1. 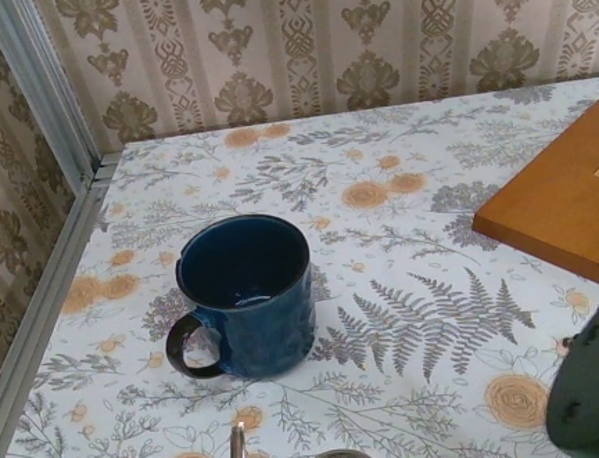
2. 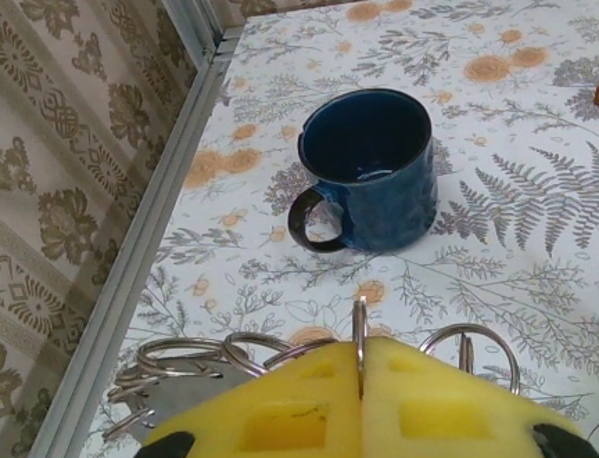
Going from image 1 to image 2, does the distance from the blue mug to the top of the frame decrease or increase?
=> decrease
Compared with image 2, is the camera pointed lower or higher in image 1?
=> higher
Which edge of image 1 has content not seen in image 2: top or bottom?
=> top
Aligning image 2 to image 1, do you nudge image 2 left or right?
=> left
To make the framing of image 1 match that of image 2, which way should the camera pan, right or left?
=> left
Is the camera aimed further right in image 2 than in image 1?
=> no
